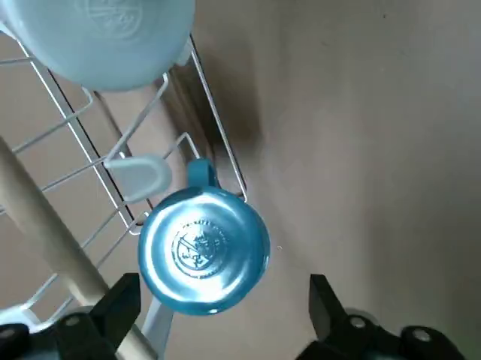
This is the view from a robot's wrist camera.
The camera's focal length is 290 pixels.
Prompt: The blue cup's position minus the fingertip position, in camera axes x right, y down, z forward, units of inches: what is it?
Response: (-0.4, -0.8, -0.3)

